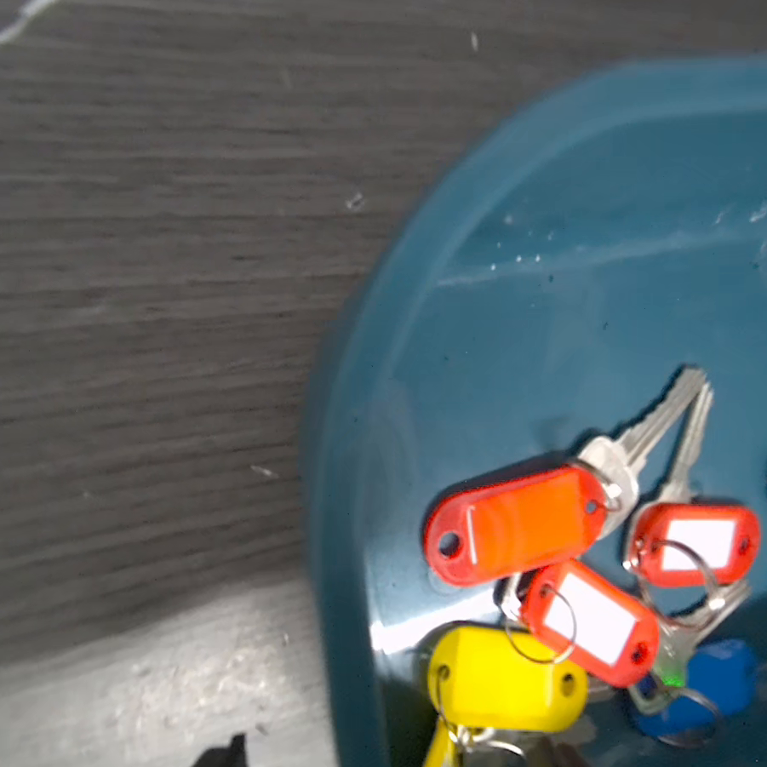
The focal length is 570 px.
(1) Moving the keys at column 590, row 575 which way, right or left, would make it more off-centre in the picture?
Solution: Right
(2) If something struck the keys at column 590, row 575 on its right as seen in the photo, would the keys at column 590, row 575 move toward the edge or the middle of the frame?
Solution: The middle
